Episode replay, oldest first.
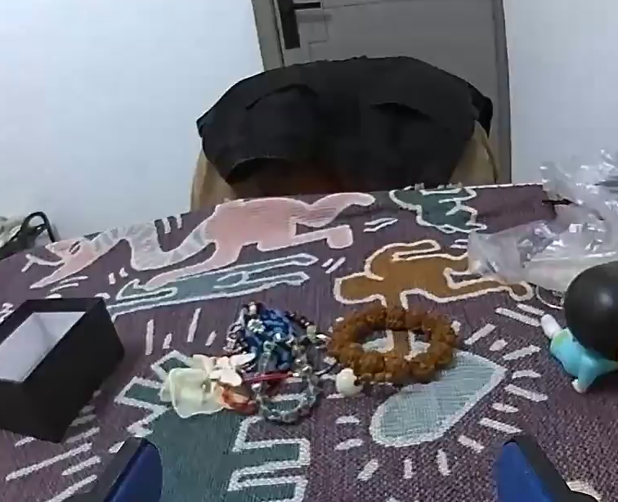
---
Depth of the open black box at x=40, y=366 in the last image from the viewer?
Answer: 32.9 centimetres
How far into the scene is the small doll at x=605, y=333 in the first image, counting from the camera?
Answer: 26.4 centimetres
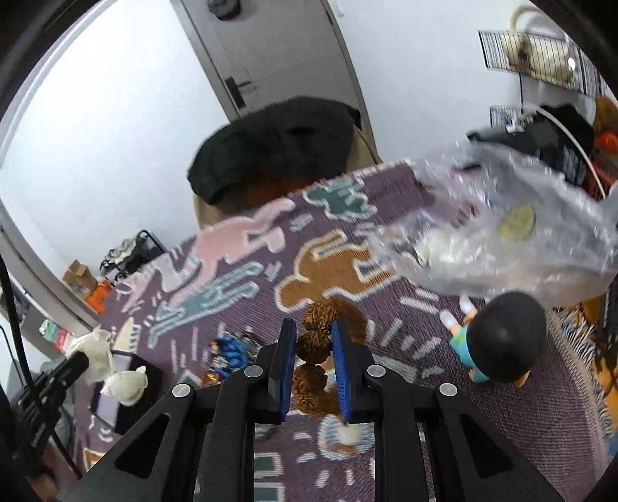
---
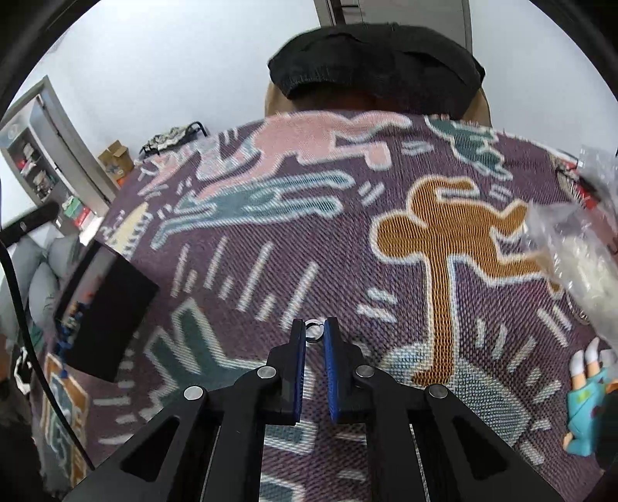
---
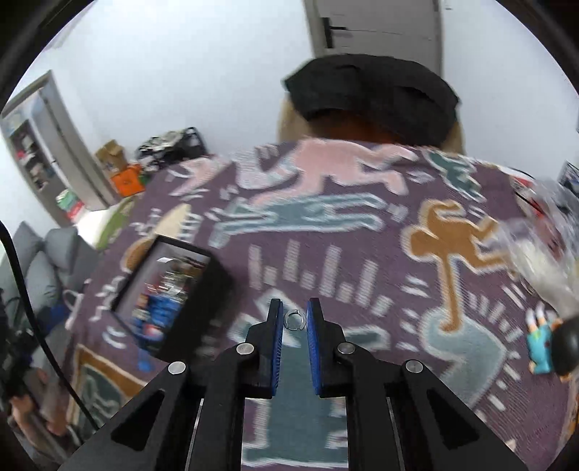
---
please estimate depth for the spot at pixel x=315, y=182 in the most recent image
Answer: 33.6 centimetres
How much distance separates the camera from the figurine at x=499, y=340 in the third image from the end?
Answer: 11.0 centimetres
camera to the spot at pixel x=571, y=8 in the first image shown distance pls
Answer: 113.8 centimetres
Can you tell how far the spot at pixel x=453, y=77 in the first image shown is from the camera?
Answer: 84.2 centimetres
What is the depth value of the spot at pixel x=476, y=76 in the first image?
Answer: 176.0 centimetres
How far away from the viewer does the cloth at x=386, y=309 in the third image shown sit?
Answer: 14.8 centimetres
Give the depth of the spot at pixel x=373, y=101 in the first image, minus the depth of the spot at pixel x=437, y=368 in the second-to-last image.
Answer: 70.5 centimetres
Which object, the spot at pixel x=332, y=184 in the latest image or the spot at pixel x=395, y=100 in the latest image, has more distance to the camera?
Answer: the spot at pixel x=395, y=100 in the latest image
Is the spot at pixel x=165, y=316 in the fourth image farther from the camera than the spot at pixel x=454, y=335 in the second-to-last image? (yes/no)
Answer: yes
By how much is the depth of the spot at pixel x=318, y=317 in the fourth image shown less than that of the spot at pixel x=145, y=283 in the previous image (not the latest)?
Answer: 8.1 centimetres
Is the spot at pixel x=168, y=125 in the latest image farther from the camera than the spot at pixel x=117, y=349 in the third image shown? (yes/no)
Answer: yes
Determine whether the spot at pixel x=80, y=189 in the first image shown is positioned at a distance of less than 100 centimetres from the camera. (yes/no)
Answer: no
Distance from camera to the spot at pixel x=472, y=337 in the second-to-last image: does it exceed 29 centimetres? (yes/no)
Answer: no
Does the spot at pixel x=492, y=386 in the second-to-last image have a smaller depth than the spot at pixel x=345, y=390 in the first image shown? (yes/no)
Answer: yes
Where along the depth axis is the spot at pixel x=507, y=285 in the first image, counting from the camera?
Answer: 43.3 centimetres
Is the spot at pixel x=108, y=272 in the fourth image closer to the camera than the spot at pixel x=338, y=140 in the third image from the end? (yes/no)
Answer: yes
